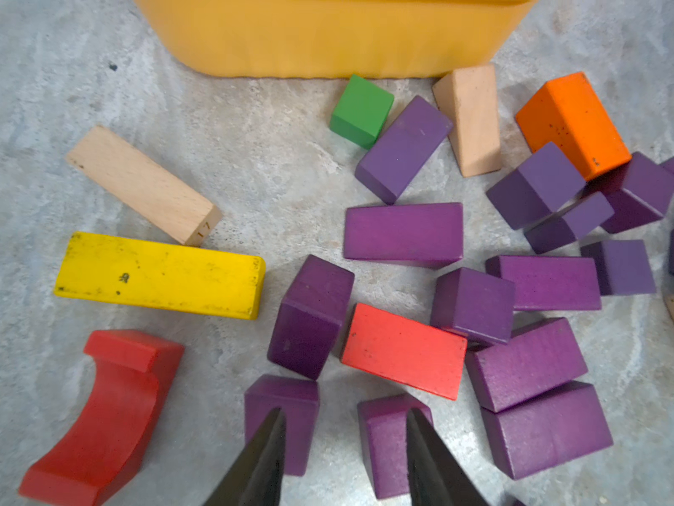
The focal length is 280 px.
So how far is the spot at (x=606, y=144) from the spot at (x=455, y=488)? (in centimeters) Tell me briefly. 19.4cm
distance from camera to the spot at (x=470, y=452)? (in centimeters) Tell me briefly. Depth: 14.5cm.
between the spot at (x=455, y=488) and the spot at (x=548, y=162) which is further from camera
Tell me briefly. Probably the spot at (x=548, y=162).
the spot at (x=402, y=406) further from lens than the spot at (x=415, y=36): no
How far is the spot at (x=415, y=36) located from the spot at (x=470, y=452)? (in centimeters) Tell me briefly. Around 20.8cm.
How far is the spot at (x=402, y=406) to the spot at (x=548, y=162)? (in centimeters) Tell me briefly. About 14.2cm apart.
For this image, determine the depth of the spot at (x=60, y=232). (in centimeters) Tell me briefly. Roughly 15.4cm from the viewpoint.
